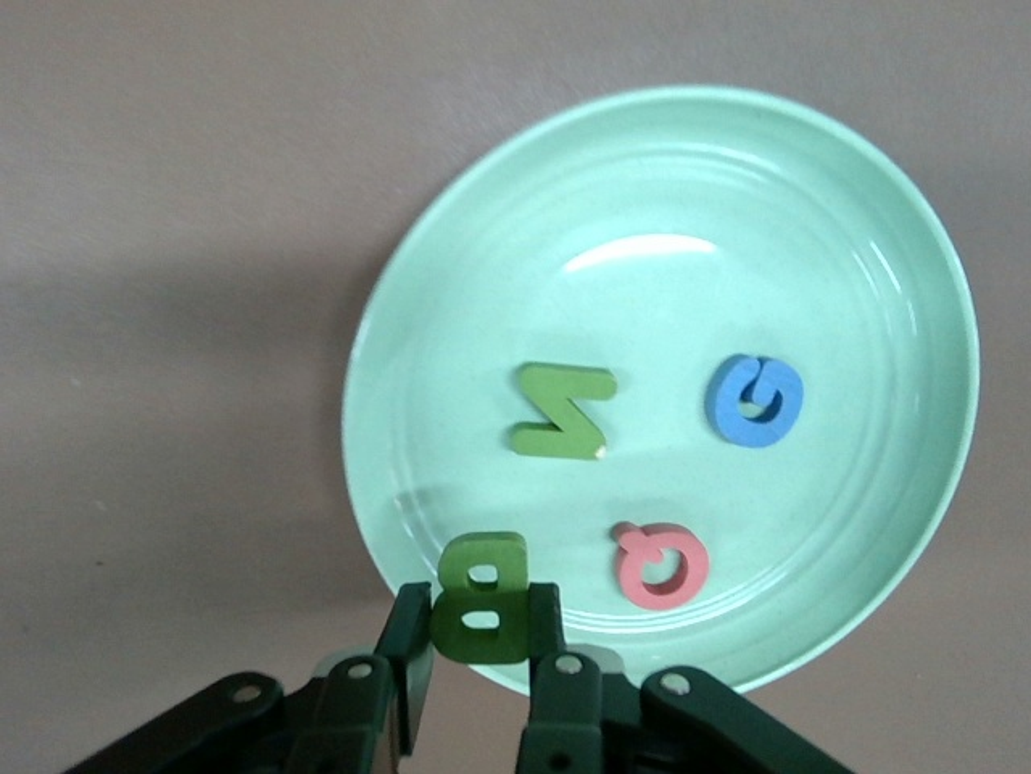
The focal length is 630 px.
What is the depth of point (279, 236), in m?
0.19
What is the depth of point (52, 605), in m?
0.21
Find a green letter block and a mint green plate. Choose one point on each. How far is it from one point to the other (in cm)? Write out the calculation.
Green letter block: at (571, 436), depth ~ 20.2 cm
Mint green plate: at (664, 233), depth ~ 19.4 cm
Offset in the image plane ~ 7.0 cm
Depth offset = 20.2 - 19.4 = 0.8 cm
Distance = sqrt(offset in the image plane**2 + depth offset**2) = sqrt(7.0**2 + 0.8**2) = 7.0 cm
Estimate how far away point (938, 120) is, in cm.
19.8
